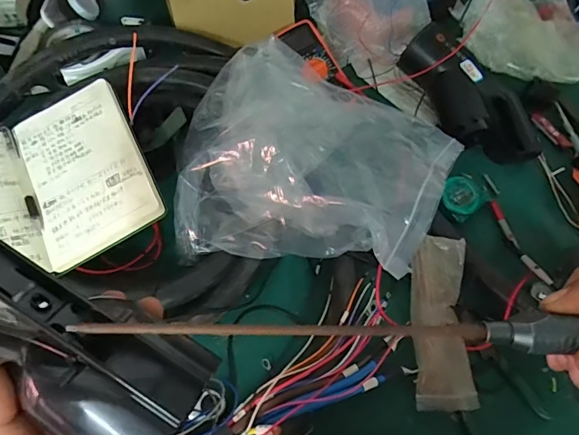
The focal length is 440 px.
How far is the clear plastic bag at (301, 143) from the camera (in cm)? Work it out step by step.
Opposite edges: (182, 154), (461, 152)
Physical span ≈ 35.1 cm
Apparent span = √((461 - 182)² + (154 - 152)²) = 279 px
Depth = focal length · physical span / apparent span = 440 · 35.1 / 279 = 55.4 cm
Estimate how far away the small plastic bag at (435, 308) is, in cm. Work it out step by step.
Opposite edges: (437, 236), (448, 411)
Physical span ≈ 22.1 cm
Apparent span = √((448 - 437)² + (411 - 236)²) = 175 px
Depth = focal length · physical span / apparent span = 440 · 22.1 / 175 = 55.6 cm
